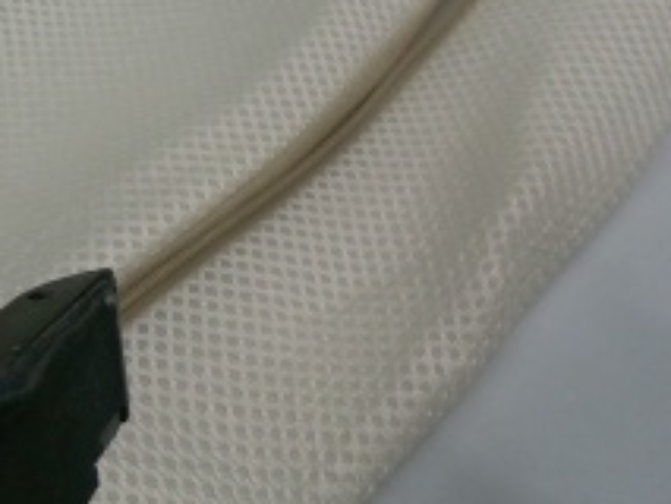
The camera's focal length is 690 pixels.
### Quick one: depth of the surface at 489,67?
Approximately 0.196 meters

### Which of the surface at 7,407 or the surface at 187,33 is the shorter distance from the camera?
The surface at 7,407

### Tell me if the surface at 549,414 is beyond 0.2 meters from the camera.
No

### Between the surface at 48,303 and the surface at 467,429, which is further from where the shot was taken?
The surface at 467,429

### Depth estimate for the surface at 379,20, please.
Approximately 0.204 meters

